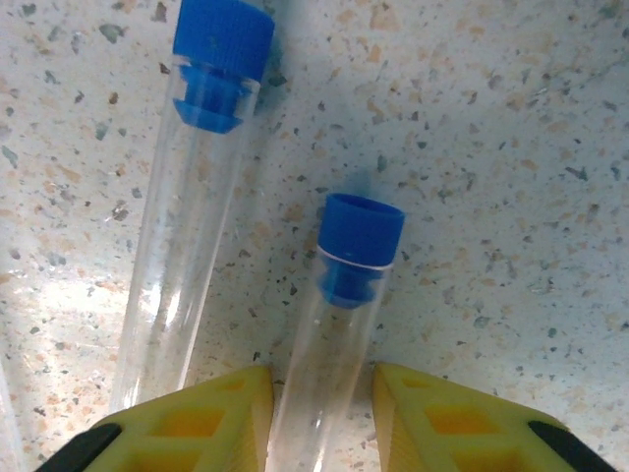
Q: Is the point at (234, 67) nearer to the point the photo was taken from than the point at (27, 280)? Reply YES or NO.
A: YES.
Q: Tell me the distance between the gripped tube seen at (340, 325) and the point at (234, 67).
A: 57 millimetres.
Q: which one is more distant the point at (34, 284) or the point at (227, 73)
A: The point at (34, 284).
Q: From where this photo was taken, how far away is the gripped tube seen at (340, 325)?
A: 88 millimetres.
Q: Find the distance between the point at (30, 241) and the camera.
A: 82 millimetres.
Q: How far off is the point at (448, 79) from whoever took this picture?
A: 74 millimetres.
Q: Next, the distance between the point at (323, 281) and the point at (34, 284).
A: 64 millimetres.
